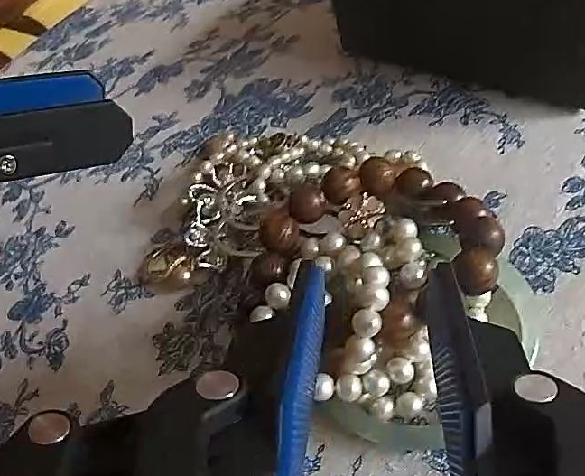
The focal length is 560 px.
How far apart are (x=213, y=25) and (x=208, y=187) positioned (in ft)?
0.525

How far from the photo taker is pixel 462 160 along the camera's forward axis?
205mm

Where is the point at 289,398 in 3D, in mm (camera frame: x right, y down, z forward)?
(-1, 24, 82)

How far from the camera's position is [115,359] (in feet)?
0.624

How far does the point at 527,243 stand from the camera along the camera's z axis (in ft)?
0.574

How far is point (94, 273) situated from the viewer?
0.219 metres

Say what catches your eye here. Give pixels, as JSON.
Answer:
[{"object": "pale green bangle", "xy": [425, 434]}, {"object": "brown wooden bead bracelet", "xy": [394, 203]}]

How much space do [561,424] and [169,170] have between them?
0.682ft

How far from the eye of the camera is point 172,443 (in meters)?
0.069

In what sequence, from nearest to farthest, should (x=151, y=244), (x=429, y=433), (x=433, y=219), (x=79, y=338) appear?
(x=429, y=433) → (x=433, y=219) → (x=79, y=338) → (x=151, y=244)

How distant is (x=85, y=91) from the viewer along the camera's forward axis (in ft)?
0.555

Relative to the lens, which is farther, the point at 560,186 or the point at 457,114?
the point at 457,114

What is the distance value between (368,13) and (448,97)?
53mm

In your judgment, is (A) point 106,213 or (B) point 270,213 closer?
(B) point 270,213

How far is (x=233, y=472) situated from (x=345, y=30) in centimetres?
22.8

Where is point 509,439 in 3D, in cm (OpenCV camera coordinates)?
(3.0, 3.1, 7.3)

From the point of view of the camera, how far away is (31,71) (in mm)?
357

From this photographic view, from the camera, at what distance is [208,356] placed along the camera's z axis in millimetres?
182
